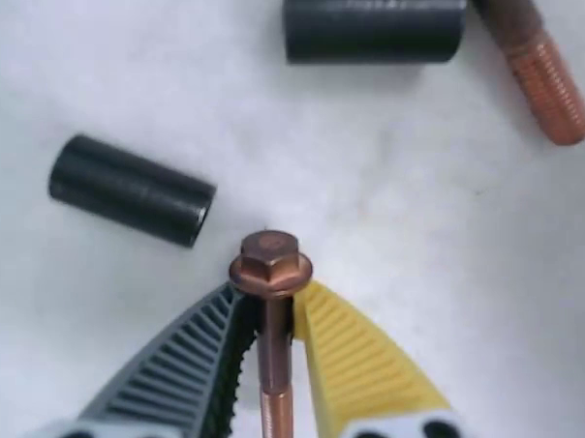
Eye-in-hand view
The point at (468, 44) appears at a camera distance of 98 mm.
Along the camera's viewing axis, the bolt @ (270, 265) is 104 mm out.
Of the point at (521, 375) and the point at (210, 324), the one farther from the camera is the point at (521, 375).
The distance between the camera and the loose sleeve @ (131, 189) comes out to 100 mm.
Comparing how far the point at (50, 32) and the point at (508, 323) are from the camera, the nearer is the point at (50, 32).
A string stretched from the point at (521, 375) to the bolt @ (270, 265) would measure 94 mm.
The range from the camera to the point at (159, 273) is 126 mm.
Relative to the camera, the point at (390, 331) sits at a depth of 133 mm.
